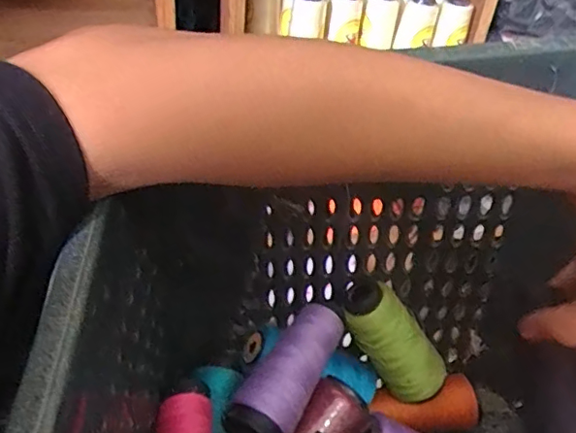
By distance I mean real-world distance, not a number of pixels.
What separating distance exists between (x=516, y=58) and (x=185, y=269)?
0.821 feet

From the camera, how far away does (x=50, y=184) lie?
20.6 cm

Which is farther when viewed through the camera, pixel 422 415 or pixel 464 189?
pixel 422 415

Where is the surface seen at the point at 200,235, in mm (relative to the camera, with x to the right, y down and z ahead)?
(-58, 12, 356)

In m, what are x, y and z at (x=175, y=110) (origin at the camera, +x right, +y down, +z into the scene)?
(-0.043, -0.041, 0.206)

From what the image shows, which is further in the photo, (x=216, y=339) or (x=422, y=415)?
(x=422, y=415)

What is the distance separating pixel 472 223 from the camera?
41.1cm

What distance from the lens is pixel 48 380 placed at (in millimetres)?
164

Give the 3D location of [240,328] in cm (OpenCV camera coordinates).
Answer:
(-3.7, 8.9, 43.1)

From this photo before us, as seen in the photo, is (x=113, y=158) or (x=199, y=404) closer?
(x=113, y=158)

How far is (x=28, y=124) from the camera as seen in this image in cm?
19.7

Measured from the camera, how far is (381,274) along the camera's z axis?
1.471 ft

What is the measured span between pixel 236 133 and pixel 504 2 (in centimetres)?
66.7

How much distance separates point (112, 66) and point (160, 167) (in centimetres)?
4.2

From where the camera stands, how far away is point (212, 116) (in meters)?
0.208

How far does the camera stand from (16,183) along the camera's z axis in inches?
7.70

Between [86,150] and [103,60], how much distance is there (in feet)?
0.118

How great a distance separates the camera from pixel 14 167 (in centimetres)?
19.5

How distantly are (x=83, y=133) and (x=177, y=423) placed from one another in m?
0.210

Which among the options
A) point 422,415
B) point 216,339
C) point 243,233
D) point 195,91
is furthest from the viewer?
point 422,415

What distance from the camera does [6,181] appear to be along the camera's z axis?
0.193m

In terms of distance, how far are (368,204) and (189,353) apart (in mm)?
182

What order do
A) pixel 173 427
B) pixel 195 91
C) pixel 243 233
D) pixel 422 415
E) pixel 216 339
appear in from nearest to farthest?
pixel 195 91 → pixel 173 427 → pixel 243 233 → pixel 216 339 → pixel 422 415
